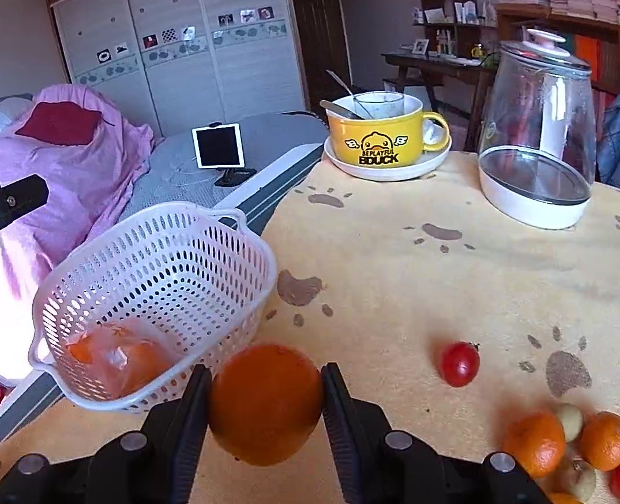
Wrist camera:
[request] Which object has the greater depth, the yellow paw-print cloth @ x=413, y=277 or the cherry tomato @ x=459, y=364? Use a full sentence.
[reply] Between the yellow paw-print cloth @ x=413, y=277 and the cherry tomato @ x=459, y=364, the more distant from the lens is the yellow paw-print cloth.
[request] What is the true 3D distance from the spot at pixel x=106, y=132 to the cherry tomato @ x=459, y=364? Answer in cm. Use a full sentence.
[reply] As the crow flies, the spot at pixel x=106, y=132 to the cherry tomato @ x=459, y=364 is 202.7 cm.
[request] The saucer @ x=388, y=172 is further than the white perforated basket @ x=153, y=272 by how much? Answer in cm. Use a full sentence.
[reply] The difference in camera distance, the saucer @ x=388, y=172 minus the white perforated basket @ x=153, y=272, is 11.7 cm.
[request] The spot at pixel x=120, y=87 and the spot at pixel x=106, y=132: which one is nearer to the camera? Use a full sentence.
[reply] Of the spot at pixel x=120, y=87 and the spot at pixel x=106, y=132, the one in front from the camera's view is the spot at pixel x=106, y=132.
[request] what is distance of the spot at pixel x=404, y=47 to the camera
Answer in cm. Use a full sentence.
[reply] From where the picture was taken, the spot at pixel x=404, y=47 is about 268.8 cm away.
